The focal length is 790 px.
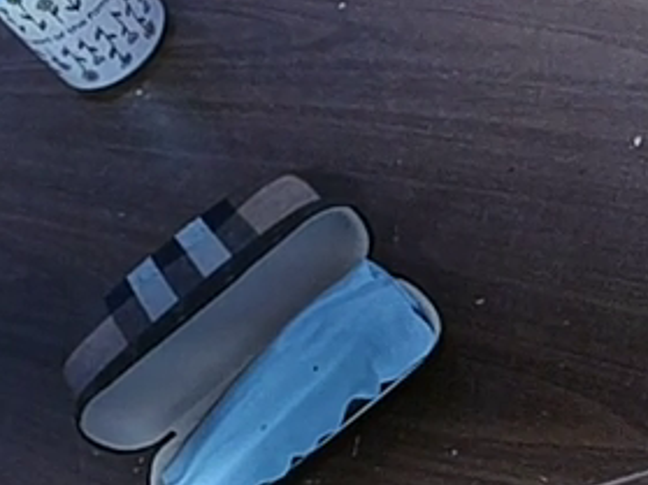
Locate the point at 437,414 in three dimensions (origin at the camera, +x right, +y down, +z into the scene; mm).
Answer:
(53, 77, 351)

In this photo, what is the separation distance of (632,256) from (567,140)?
0.070m

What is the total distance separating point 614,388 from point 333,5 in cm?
28.3

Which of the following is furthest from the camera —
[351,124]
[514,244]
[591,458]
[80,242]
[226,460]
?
[80,242]

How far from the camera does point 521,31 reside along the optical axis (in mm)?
422

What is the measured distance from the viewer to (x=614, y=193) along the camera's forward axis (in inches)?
14.43

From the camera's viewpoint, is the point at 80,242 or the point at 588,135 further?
the point at 80,242

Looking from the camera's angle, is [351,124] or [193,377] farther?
[351,124]

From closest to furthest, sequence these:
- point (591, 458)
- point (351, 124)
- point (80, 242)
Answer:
point (591, 458), point (351, 124), point (80, 242)

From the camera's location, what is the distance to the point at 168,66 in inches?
19.78

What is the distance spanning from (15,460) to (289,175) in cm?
22.3

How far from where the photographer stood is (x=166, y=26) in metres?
0.519

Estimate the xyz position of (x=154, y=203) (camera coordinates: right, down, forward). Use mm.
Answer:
(-100, -23, 457)

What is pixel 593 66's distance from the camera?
0.398 meters

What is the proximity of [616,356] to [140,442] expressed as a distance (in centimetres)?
22.4

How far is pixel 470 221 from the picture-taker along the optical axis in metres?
0.386

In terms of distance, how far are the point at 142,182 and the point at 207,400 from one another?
15.8 centimetres

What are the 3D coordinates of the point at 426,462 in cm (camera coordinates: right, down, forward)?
(4.8, 9.8, 34.4)

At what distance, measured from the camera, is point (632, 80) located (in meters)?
0.387

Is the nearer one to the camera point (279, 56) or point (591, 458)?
point (591, 458)

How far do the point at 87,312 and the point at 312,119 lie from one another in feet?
0.558

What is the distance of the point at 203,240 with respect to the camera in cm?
39.2

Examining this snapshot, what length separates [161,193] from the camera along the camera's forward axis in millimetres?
459
